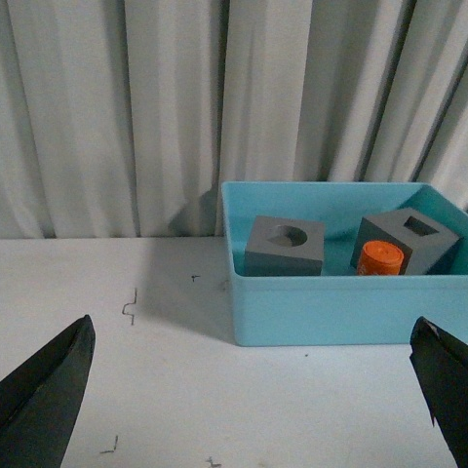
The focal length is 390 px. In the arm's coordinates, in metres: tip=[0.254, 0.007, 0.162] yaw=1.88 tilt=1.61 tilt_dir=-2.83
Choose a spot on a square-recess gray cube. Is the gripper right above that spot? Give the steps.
Square-recess gray cube: pixel (284, 248)
Where the gripper would land: below the picture
Gap right in the picture ≈ 0.081 m
Gap up in the picture ≈ 0.306 m
Picture right, in the arm's axes = (cos(yaw), sin(yaw)) = (cos(1.88), sin(1.88)) = (-0.304, 0.953)
Picture up, in the arm's axes = (-sin(yaw), cos(yaw)) = (-0.953, -0.304)
Move = gap right × picture right + gap up × picture up = 0.081 × (-0.304, 0.953) + 0.306 × (-0.953, -0.304) = (-0.316, -0.016) m
Goal = tip + move = (0.254, 0.007) + (-0.316, -0.016) = (-0.062, -0.009) m
Length of the move = √((-0.316)² + (-0.016)²) = 0.316 m
Lined up (within 0.02 m)? 0.316 ≥ 0.02, so no
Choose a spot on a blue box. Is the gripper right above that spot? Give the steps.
Blue box: pixel (336, 307)
Where the gripper would land: below the picture
Gap right in the picture ≈ 0.129 m
Gap up in the picture ≈ 0.243 m
Picture right, in the arm's axes = (cos(yaw), sin(yaw)) = (cos(1.88), sin(1.88)) = (-0.304, 0.953)
Picture up, in the arm's axes = (-sin(yaw), cos(yaw)) = (-0.953, -0.304)
Move = gap right × picture right + gap up × picture up = 0.129 × (-0.304, 0.953) + 0.243 × (-0.953, -0.304) = (-0.271, 0.049) m
Goal = tip + move = (0.254, 0.007) + (-0.271, 0.049) = (-0.017, 0.056) m
Length of the move = √((-0.271)² + 0.049²) = 0.275 m
Lined up (within 0.02 m)? 0.275 ≥ 0.02, so no
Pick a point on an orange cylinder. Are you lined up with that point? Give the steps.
Orange cylinder: pixel (381, 257)
Where the gripper would land: below the picture
Gap right in the picture ≈ 0.196 m
Gap up in the picture ≈ 0.308 m
Picture right, in the arm's axes = (cos(yaw), sin(yaw)) = (cos(1.88), sin(1.88)) = (-0.304, 0.953)
Picture up, in the arm's axes = (-sin(yaw), cos(yaw)) = (-0.953, -0.304)
Move = gap right × picture right + gap up × picture up = 0.196 × (-0.304, 0.953) + 0.308 × (-0.953, -0.304) = (-0.353, 0.093) m
Goal = tip + move = (0.254, 0.007) + (-0.353, 0.093) = (-0.099, 0.100) m
Length of the move = √((-0.353)² + 0.093²) = 0.365 m
Lined up (within 0.02 m)? 0.365 ≥ 0.02, so no
